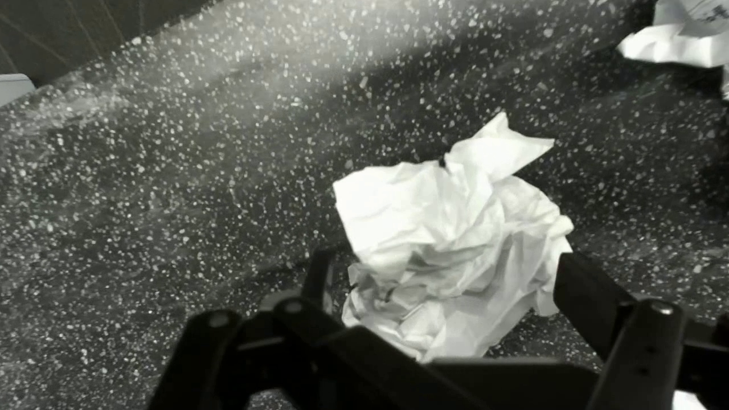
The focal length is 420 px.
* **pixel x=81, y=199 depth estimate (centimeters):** 22.6
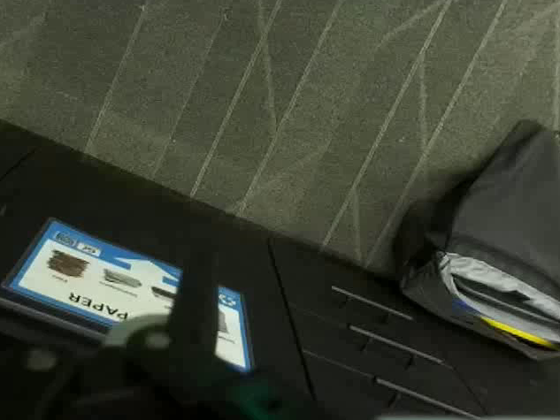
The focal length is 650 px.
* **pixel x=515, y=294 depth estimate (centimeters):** 126.1
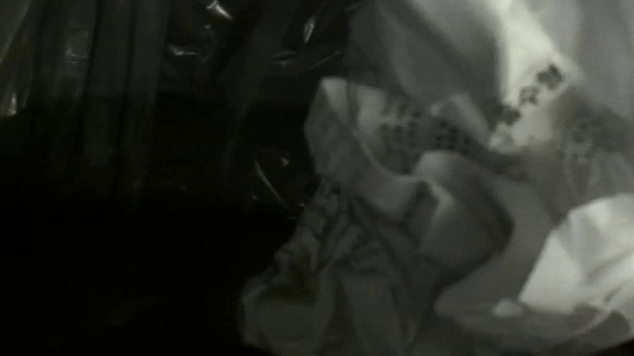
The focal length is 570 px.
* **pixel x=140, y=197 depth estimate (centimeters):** 44.0
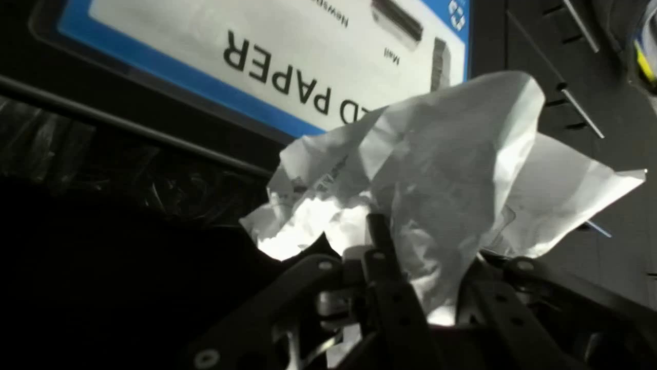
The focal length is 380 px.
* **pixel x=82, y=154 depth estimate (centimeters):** 45.6
